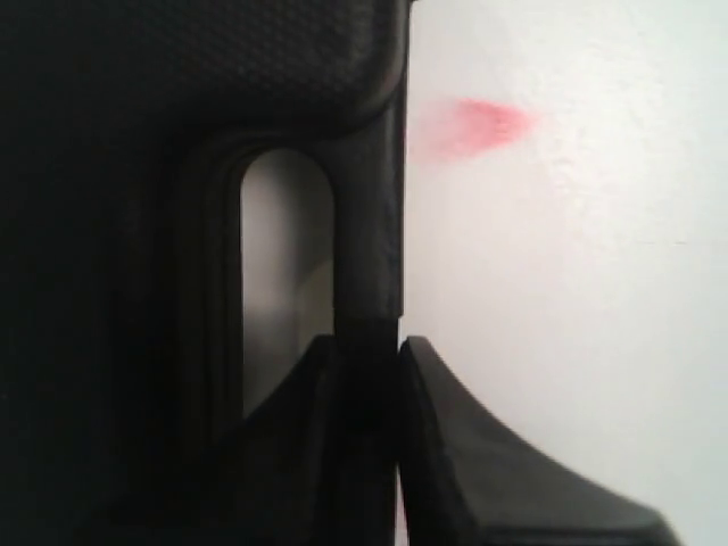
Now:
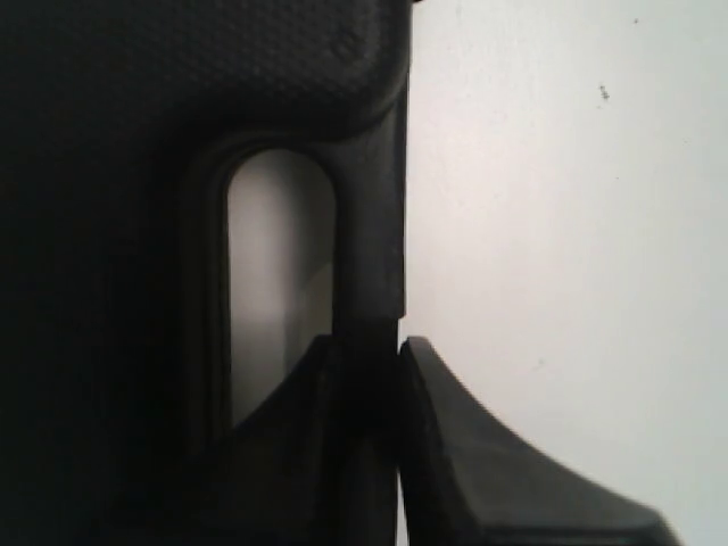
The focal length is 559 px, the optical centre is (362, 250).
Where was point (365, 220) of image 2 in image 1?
moved
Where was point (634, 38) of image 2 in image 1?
out of view
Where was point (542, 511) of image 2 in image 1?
on the gripper
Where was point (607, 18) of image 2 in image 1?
out of view
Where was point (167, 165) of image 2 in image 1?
moved
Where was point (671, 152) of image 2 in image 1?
out of view
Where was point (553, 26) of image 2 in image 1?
out of view
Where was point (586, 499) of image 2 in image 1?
on the gripper
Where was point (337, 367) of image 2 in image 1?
on the gripper
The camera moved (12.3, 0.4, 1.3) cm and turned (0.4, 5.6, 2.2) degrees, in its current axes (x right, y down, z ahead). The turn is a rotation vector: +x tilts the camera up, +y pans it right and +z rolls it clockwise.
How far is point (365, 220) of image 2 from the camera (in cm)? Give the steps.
Same point in image 1: it moved, so can't triangulate
Estimated depth ≈ 11.0 cm
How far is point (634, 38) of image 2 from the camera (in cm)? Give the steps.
Same point in image 1: out of view, so can't triangulate
Estimated depth ≈ 14.5 cm
